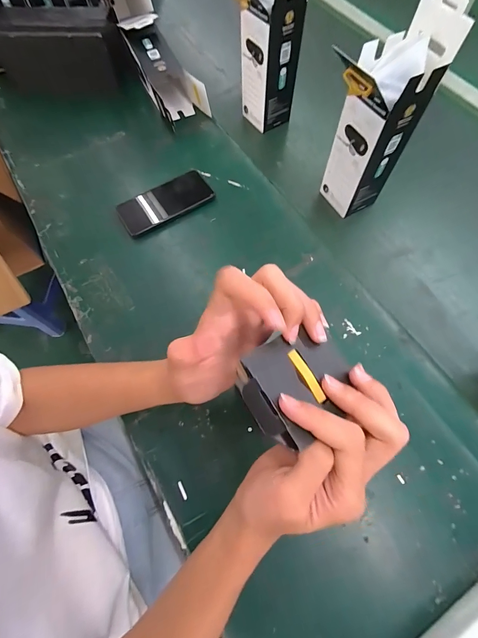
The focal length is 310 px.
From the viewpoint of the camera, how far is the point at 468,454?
399 mm

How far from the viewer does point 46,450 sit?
466 millimetres

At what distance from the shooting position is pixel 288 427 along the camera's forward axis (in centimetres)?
21.2

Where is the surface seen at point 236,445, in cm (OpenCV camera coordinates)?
(-0.3, 16.0, 41.2)

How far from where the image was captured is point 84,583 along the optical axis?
0.354 m

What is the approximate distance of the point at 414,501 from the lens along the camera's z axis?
1.269 ft

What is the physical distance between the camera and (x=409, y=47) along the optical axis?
0.354 meters

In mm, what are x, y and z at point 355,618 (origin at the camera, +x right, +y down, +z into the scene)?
(125, 317, 350)

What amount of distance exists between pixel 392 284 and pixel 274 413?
0.373m

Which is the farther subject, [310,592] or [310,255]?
[310,255]

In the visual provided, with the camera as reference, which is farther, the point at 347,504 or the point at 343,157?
the point at 343,157

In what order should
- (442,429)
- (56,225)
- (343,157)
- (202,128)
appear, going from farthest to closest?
(202,128), (56,225), (343,157), (442,429)

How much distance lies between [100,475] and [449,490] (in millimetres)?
464

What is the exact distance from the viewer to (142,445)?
41.6 centimetres

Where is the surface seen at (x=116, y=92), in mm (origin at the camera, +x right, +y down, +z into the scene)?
(-265, -493, 660)

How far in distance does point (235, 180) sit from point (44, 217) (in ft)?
1.134

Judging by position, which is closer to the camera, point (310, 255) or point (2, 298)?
point (310, 255)

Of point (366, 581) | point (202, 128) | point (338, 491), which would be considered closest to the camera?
point (338, 491)

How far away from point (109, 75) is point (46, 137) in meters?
0.188

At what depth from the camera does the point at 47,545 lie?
1.131 ft

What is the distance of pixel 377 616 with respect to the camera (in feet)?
1.140

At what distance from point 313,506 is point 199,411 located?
237 millimetres

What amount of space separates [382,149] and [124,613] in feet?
2.181
